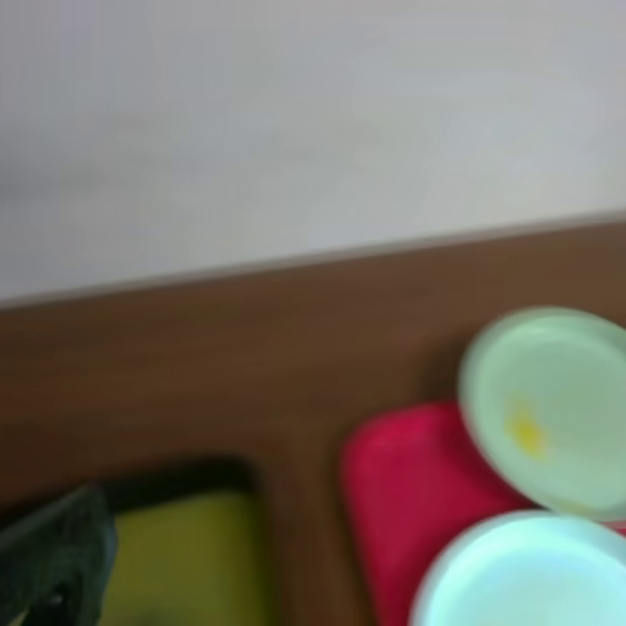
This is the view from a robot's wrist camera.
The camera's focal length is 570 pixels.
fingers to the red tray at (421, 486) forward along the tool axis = 256 millimetres
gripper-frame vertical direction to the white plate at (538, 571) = Down
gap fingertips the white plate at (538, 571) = 339 millimetres
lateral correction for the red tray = Right
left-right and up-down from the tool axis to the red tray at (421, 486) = 20 millimetres to the right, 233 millimetres down
